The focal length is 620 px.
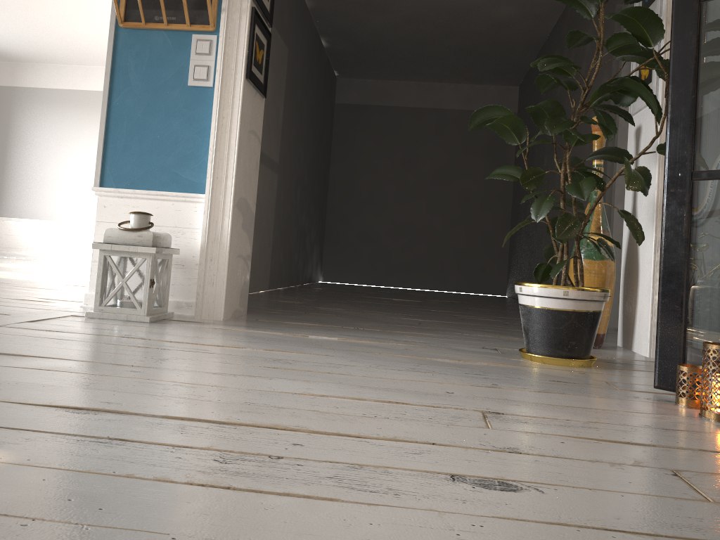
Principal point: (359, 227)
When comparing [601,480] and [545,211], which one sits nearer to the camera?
[601,480]

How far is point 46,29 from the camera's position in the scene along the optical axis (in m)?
7.97

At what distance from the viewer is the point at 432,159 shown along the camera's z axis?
8.96m

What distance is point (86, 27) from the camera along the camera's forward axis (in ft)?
25.6

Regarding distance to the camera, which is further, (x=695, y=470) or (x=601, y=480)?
(x=695, y=470)

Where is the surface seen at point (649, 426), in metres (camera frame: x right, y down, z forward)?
(0.67, 0.46, 1.44)

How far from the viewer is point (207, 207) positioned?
9.72 ft

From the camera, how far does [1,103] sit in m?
9.59

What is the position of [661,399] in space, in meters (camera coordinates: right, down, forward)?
(0.87, 0.49, 1.79)

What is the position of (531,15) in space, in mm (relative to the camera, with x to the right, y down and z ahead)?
(1774, -2193, 6445)

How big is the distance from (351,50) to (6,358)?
22.3 ft

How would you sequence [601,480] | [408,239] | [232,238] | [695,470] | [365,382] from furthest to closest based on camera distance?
[408,239] > [232,238] > [365,382] > [695,470] > [601,480]

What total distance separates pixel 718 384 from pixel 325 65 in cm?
707

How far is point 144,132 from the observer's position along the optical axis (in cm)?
307

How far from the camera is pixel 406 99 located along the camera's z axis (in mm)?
9044

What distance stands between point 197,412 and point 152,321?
1.55 meters

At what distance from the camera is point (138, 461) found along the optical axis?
94 centimetres

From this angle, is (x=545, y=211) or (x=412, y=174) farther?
(x=412, y=174)

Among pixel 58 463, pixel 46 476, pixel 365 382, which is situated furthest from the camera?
pixel 365 382

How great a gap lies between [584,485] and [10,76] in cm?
1071

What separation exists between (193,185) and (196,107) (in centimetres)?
39

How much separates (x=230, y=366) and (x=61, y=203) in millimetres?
8709

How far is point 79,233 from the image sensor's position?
9.35 metres
